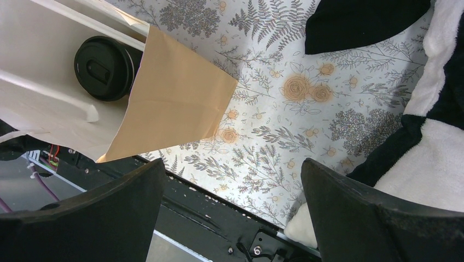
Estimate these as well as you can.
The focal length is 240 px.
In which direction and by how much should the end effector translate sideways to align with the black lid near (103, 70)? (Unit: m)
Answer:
Left 0.178 m.
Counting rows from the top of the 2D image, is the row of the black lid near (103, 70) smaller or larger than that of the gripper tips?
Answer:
Smaller.
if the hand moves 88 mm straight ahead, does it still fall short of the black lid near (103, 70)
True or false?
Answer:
True.
